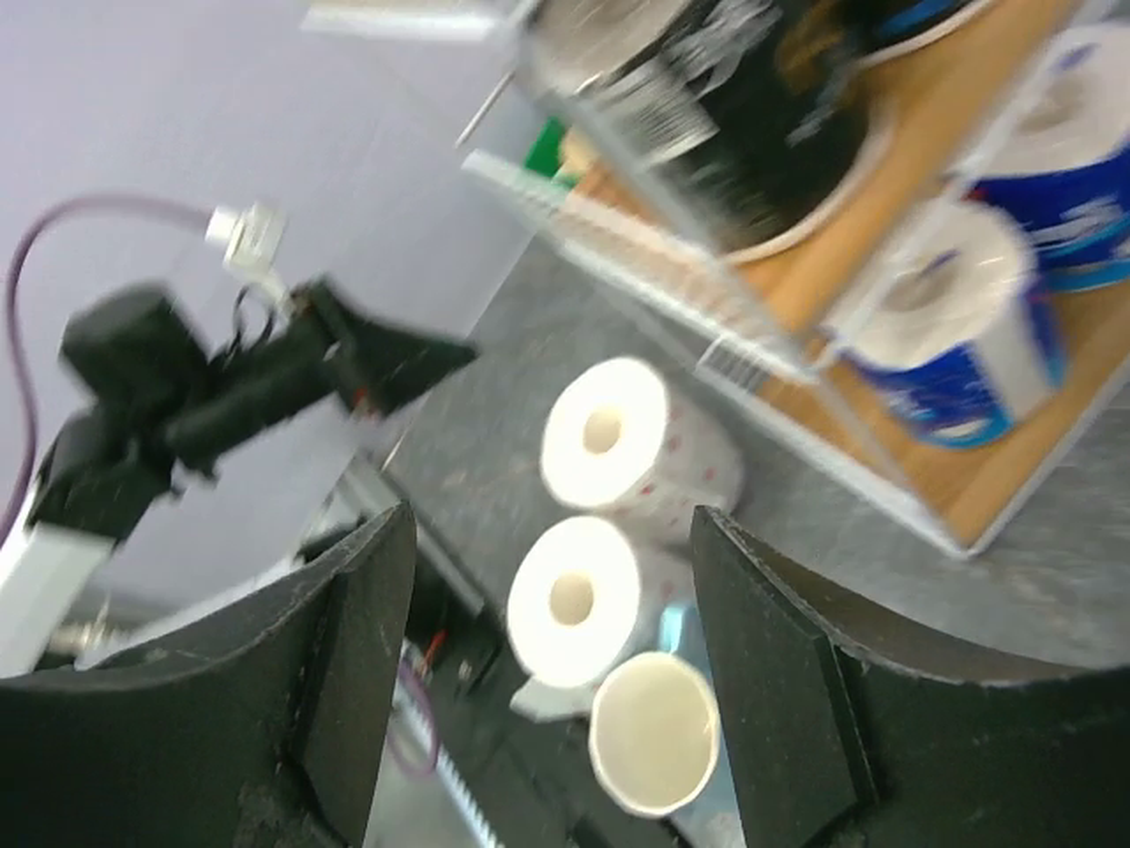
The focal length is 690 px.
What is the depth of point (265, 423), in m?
0.463
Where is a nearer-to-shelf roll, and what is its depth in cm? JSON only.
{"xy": [959, 348], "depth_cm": 33.9}
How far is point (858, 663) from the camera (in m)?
0.069
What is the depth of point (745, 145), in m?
0.231
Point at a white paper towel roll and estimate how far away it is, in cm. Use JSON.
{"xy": [632, 454], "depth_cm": 46.2}
